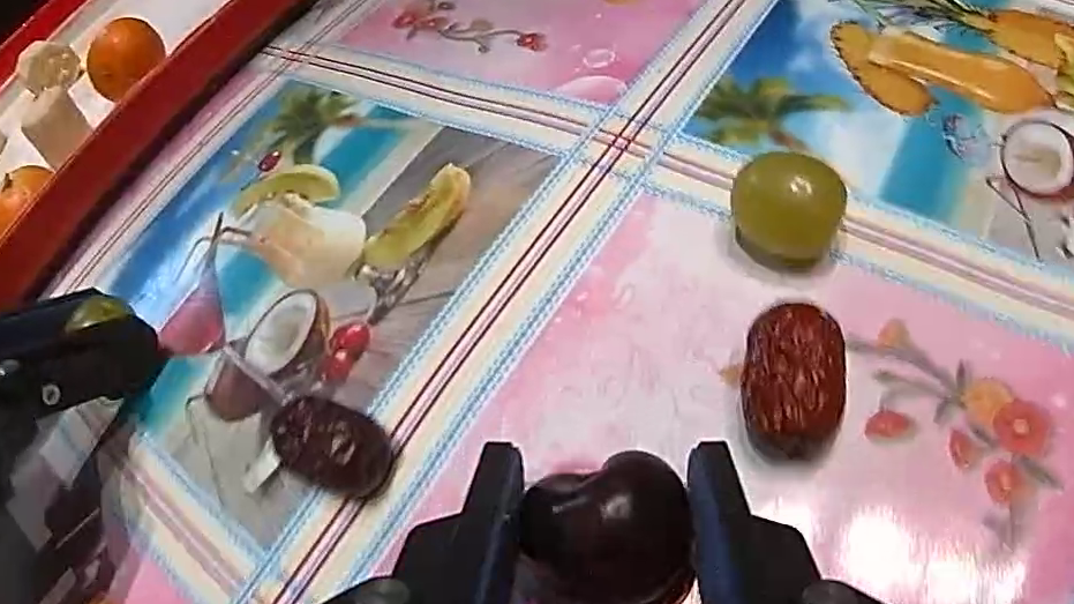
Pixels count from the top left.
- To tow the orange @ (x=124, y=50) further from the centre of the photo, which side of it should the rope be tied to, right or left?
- left
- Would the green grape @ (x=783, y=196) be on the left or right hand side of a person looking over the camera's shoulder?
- right
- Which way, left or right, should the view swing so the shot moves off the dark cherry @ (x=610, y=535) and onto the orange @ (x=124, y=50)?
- left
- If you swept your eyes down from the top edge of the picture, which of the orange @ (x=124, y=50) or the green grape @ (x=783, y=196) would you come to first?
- the orange
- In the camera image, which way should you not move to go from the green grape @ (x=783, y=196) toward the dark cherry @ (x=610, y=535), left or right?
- right
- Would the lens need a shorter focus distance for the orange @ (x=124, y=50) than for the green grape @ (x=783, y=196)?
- no
